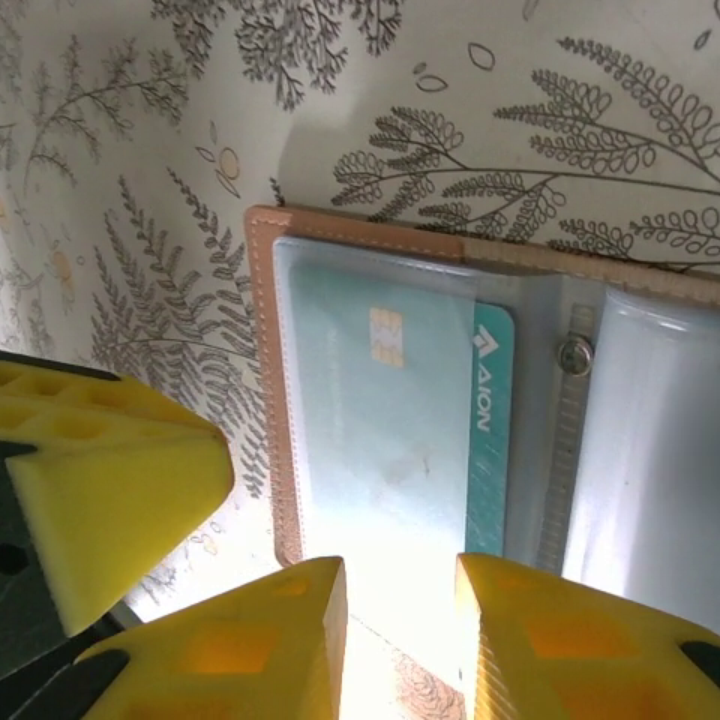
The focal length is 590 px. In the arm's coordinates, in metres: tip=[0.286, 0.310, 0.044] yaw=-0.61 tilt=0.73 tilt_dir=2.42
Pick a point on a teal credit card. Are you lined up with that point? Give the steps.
Teal credit card: pixel (495, 329)
Going straight down, the gripper lands at: (480, 517)
Offset right in the image ≈ 0.002 m
Offset up in the image ≈ 0.038 m
Image right, in the arm's axes = (cos(yaw), sin(yaw)) = (cos(-0.61), sin(-0.61)) = (0.820, -0.573)
Image up, in the arm's axes = (-sin(yaw), cos(yaw)) = (0.573, 0.820)
Move = offset right * image right + offset up * image up = 0.002 * (0.820, -0.573) + 0.038 * (0.573, 0.820) = (0.023, 0.030) m
New position = tip + move = (0.286, 0.310) + (0.023, 0.030) = (0.309, 0.340) m
Length of the move = sqrt(0.023^2 + 0.030^2) = 0.038 m
Lined up (within 0.02 m)? 0.038 >= 0.02, so no
